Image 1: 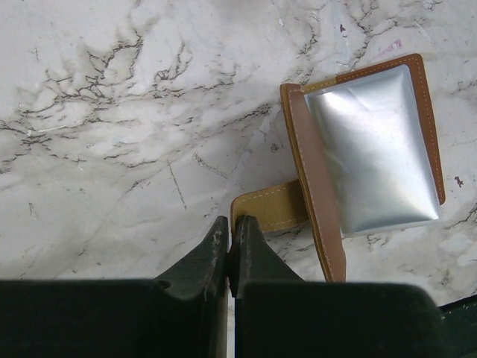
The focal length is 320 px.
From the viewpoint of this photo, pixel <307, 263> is 21.7 cm away.
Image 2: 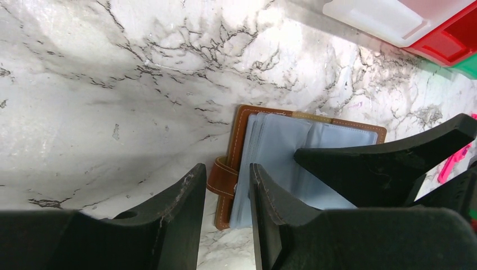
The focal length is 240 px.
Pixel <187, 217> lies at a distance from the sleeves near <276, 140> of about 13.0 cm.
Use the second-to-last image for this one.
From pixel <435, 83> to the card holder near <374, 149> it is 7.4 cm.
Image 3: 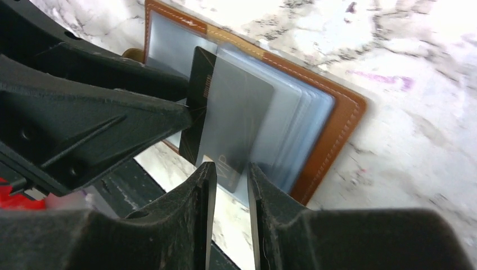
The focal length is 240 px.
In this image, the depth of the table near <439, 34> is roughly 9.1 cm.
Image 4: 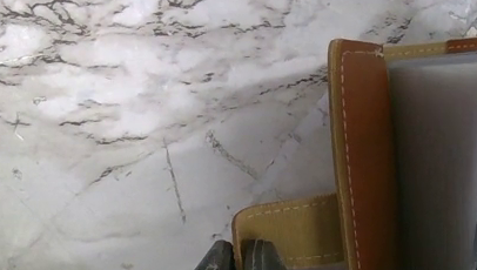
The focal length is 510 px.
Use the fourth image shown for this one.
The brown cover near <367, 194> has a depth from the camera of 14.1 cm.
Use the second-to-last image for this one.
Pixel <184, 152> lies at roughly 18.3 cm from the camera.
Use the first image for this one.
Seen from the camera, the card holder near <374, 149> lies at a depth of 18.7 cm.
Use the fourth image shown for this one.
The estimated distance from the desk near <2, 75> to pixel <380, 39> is 13.7 cm.
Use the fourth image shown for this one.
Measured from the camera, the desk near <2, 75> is 18.0 cm away.
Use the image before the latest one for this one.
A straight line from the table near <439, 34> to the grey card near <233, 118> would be 10.2 cm long.
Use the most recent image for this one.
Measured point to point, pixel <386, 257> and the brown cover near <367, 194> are 2.3 cm apart.
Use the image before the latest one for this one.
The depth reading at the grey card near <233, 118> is 15.0 cm.
